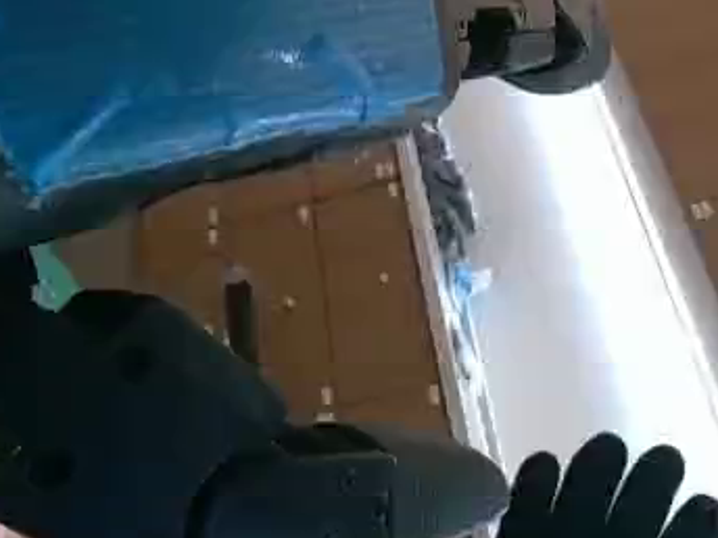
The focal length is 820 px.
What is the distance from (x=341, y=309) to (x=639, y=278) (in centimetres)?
83.7

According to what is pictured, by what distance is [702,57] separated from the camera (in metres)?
2.16

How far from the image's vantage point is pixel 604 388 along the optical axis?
206.3cm

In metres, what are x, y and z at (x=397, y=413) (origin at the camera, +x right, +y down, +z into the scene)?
(0.092, 0.339, 1.907)

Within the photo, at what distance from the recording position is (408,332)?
2033 mm

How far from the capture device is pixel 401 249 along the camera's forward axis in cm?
217.4

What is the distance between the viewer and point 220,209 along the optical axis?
7.720 feet

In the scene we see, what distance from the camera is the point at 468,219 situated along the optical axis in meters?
2.49

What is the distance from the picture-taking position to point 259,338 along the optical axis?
2.10m

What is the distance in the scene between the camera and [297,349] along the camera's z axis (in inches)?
81.24

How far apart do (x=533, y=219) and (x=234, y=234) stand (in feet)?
2.88

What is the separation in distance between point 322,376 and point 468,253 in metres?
0.67

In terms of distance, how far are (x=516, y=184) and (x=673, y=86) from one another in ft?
1.94

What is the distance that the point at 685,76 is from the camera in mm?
2142

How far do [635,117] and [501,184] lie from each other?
1.791ft

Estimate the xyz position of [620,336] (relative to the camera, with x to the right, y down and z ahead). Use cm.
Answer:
(70.6, 18.3, 213.8)

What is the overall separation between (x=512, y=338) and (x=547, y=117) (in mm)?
833

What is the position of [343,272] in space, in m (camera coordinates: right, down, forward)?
(-0.036, 0.009, 2.163)
